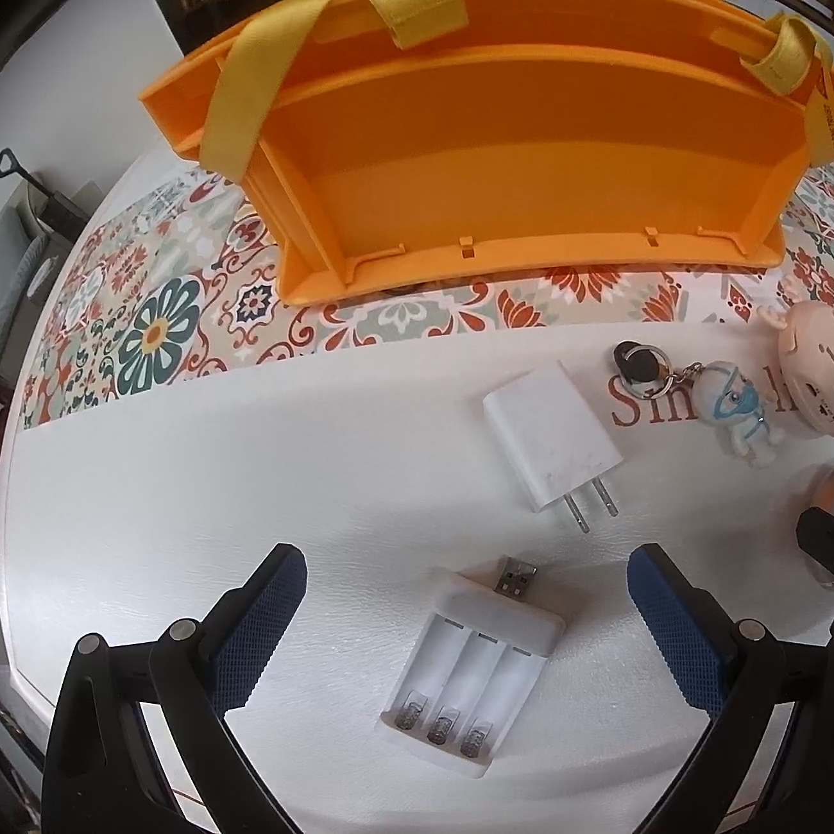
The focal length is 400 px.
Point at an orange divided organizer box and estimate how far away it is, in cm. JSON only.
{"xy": [527, 134], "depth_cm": 11.4}
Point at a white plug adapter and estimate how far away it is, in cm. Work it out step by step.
Pixel: (548, 430)
Opposite edges: (517, 474), (603, 428)
Apparent span = √((603 - 517)² + (474 - 428)²) = 98 px
Actual span ≈ 3.5 cm
Depth = focal length · actual span / apparent span = 400 · 3.5 / 98 = 14.3 cm
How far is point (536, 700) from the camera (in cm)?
12.9
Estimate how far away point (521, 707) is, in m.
0.122
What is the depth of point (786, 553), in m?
0.133
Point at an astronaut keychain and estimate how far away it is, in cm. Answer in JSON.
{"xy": [726, 401], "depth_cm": 13.4}
